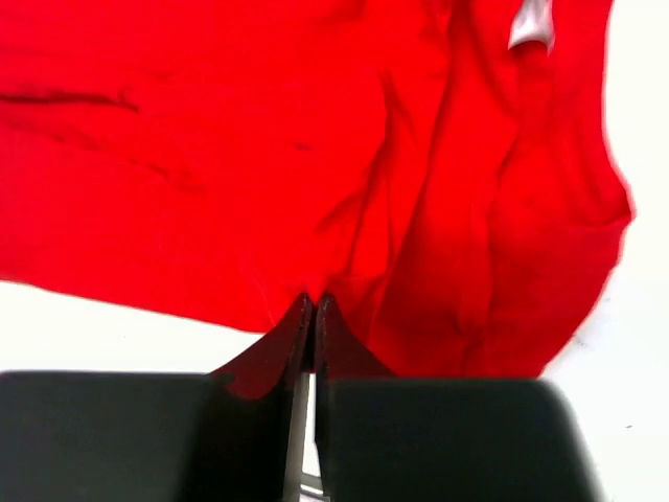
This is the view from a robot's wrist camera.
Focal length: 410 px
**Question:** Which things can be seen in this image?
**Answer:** A crumpled red cloth with a small whitish tag-like piece, a white surface and a dark gripper.

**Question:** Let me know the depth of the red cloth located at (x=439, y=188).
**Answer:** about 206 mm

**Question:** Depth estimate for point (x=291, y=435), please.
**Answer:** about 64 mm

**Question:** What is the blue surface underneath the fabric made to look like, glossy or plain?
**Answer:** The surface is white, not blue.

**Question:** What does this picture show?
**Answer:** A dark two-fingered gripper is pinching the edge of a piece of red fabric over a white surface.

